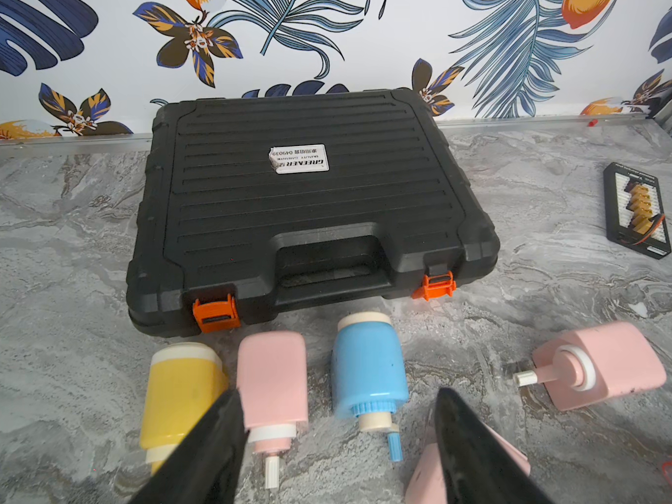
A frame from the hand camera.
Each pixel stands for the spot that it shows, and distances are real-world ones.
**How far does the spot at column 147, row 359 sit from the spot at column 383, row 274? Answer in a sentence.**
Measured in 3D, the distance from the spot at column 383, row 274 to the spot at column 147, row 359 is 0.244 meters.

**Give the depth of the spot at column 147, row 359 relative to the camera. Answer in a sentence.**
The estimated depth of the spot at column 147, row 359 from the camera is 0.333 meters.

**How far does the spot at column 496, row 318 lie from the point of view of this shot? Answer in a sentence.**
From the viewpoint of this photo, the spot at column 496, row 318 is 0.380 meters away.

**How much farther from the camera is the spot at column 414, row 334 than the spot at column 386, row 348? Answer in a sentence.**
From the viewpoint, the spot at column 414, row 334 is farther than the spot at column 386, row 348 by approximately 0.092 meters.

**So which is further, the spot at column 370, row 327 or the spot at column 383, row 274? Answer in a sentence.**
When the spot at column 370, row 327 and the spot at column 383, row 274 are compared by camera distance, the farther is the spot at column 383, row 274.

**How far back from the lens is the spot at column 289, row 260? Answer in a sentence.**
The z-distance from the camera to the spot at column 289, row 260 is 0.343 meters.

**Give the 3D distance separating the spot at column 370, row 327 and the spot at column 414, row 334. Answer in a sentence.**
The distance from the spot at column 370, row 327 to the spot at column 414, row 334 is 0.105 meters.

